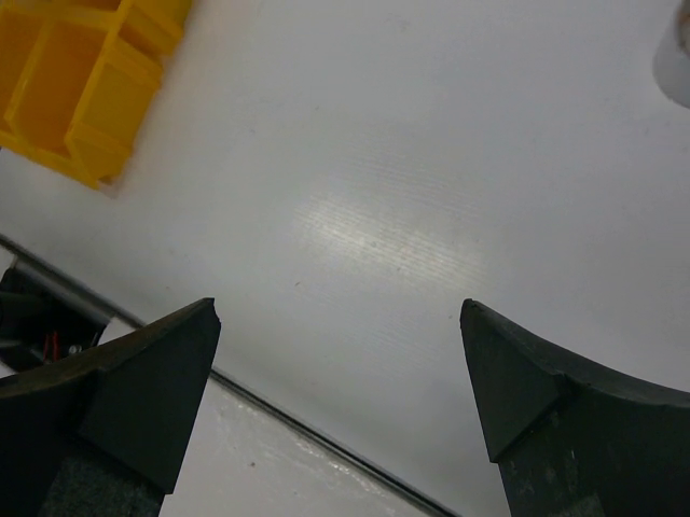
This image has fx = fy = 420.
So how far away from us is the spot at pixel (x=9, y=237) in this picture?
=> Relative to the camera, the spot at pixel (x=9, y=237) sits at a depth of 22.8 in.
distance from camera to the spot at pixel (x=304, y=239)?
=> The spot at pixel (x=304, y=239) is at a depth of 16.1 in.
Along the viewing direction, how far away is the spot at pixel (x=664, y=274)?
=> The spot at pixel (x=664, y=274) has a depth from the camera of 11.7 in.
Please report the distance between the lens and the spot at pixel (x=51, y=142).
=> The spot at pixel (x=51, y=142) has a depth from the camera of 20.9 in.
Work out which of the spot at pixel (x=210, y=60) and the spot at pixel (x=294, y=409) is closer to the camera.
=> In this photo, of the spot at pixel (x=210, y=60) and the spot at pixel (x=294, y=409), the one closer to the camera is the spot at pixel (x=294, y=409).
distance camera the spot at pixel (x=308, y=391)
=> The spot at pixel (x=308, y=391) lies at roughly 15.0 in from the camera.
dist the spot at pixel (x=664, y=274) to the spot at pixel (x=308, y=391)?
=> The distance of the spot at pixel (x=664, y=274) from the spot at pixel (x=308, y=391) is about 11.6 in.
